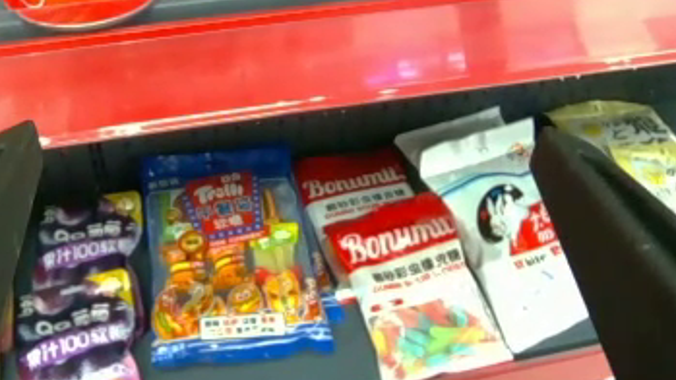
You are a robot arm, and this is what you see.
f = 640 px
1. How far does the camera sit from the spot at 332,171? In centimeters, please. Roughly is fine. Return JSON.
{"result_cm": 71}
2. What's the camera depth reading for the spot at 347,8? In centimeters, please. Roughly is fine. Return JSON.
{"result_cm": 23}
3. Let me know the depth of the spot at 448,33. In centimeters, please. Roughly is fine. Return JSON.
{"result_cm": 25}
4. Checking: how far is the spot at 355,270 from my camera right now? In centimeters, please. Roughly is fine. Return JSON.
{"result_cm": 61}
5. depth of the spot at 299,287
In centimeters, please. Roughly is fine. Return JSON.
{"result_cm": 60}
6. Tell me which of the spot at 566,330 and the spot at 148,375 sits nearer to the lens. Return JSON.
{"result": "spot at 148,375"}
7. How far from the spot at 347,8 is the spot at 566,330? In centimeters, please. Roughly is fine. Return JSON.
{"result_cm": 50}
